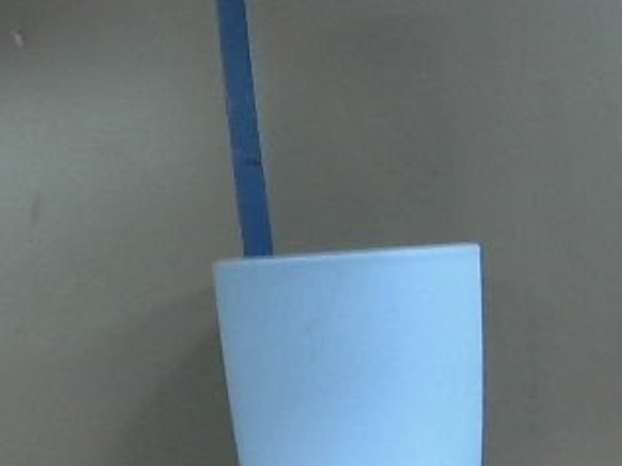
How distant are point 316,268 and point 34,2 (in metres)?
0.155

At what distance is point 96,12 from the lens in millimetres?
315

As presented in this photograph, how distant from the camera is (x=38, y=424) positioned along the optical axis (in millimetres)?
299

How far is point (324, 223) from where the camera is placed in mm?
309

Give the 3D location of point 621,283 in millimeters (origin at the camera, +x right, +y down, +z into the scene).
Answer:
(106, 17, 311)

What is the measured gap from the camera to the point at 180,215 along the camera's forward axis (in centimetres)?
30.8

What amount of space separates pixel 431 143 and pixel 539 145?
0.038 meters

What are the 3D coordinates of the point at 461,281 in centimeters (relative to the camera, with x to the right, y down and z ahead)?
(3.9, 1.3, 23.8)

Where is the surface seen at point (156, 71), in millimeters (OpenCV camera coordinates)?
(-53, -56, 313)

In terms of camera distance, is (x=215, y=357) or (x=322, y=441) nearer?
(x=322, y=441)

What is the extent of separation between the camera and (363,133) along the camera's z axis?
31.3cm

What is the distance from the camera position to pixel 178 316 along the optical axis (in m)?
0.304

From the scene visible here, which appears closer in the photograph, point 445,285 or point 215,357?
point 445,285

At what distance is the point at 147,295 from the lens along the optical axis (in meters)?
0.305

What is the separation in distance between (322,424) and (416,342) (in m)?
0.033

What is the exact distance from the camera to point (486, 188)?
0.313 metres

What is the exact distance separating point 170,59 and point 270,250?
2.95 inches

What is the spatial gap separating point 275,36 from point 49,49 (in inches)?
3.09

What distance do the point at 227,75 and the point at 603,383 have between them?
0.545 feet

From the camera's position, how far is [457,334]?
0.237m

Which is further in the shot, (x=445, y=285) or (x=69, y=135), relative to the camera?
(x=69, y=135)
